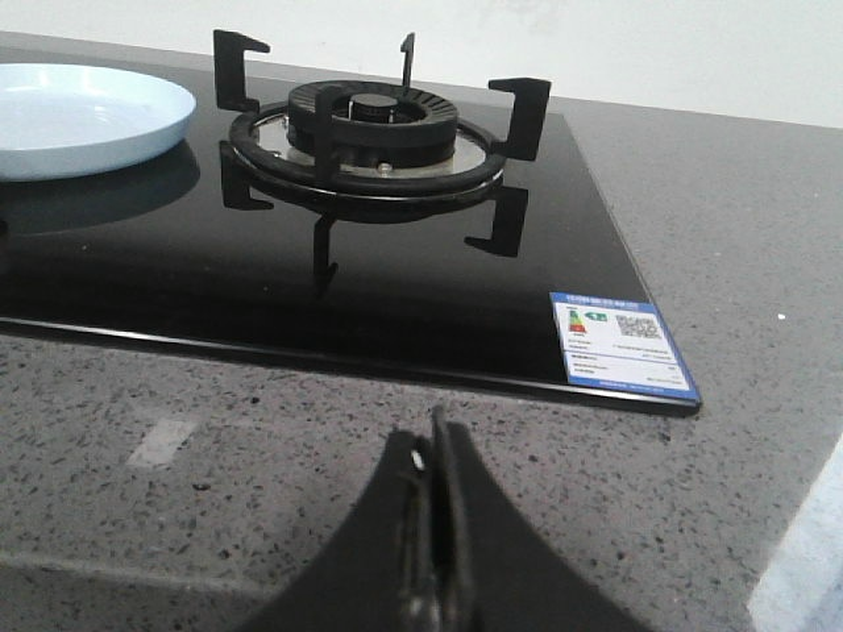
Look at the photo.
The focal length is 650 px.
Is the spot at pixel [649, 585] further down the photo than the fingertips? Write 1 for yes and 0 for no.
1.
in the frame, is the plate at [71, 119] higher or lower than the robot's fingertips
Higher.
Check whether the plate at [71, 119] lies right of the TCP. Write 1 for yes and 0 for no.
0
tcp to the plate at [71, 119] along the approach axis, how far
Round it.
13 inches.
